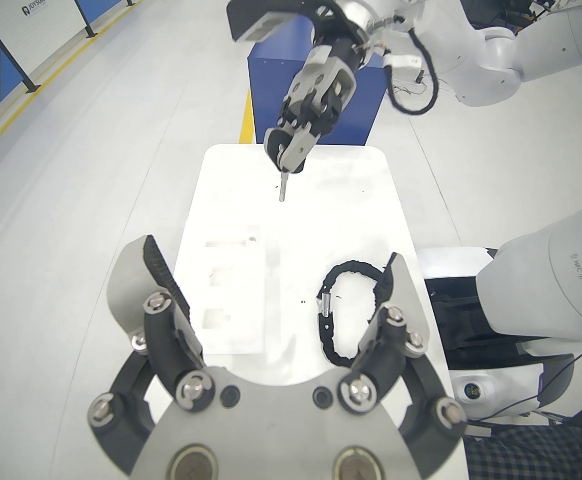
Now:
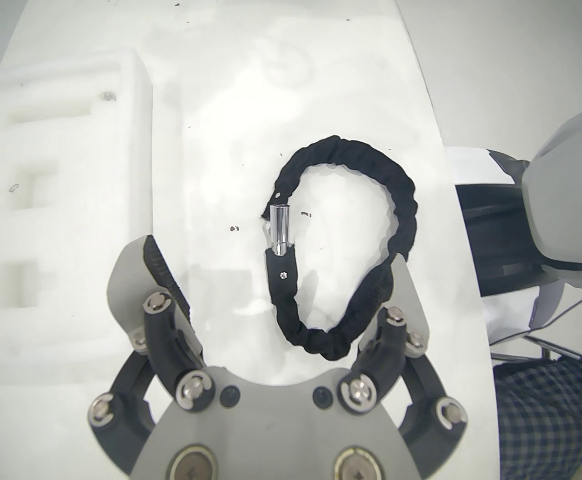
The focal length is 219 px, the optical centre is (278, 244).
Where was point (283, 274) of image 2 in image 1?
[327, 326]
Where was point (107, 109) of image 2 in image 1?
[252, 244]
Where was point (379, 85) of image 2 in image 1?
[379, 228]
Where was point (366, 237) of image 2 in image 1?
[371, 311]
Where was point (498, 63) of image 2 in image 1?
[509, 166]
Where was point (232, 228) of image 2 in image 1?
[302, 301]
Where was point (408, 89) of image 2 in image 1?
[397, 230]
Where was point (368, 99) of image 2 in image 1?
[373, 237]
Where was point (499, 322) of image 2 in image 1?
[505, 393]
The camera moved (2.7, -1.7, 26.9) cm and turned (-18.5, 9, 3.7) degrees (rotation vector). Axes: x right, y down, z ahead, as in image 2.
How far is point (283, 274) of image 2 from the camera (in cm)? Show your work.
In image 1: (327, 326)
Lens distortion: small
Without the rotation = (327, 326) rotated by (18.5, -9, -3.7) degrees = (292, 249)
Shift in y = 249 - 274 = -25 px
Pixels from centre = 249 - 244 = 5 px
Depth = (focal length * move down - pixels from centre * move ahead) / shift = (219 * (-1.7) - 5 * 26.9) / (-25) = (-372.3 - 134.5) / (-25) = -506.8 / (-25) = 20.3 cm
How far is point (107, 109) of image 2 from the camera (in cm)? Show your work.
In image 1: (252, 244)
Lens distortion: too large to triangulate
Estimated depth ≈ 20.7 cm
